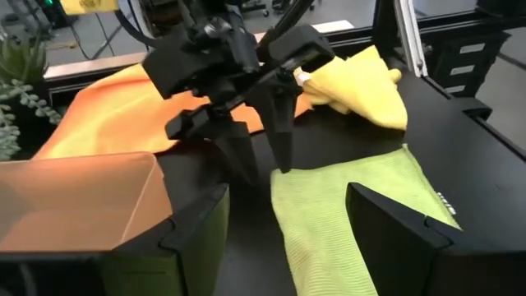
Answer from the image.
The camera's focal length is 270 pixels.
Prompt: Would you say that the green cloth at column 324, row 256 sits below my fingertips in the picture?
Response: yes

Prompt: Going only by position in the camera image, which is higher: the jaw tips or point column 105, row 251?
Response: the jaw tips

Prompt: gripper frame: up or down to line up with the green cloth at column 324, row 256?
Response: down

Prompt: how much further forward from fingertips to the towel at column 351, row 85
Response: about 0.230 m

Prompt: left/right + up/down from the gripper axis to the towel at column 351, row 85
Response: right: 0.092 m / up: 0.020 m

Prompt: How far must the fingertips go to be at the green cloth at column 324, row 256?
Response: about 0.123 m

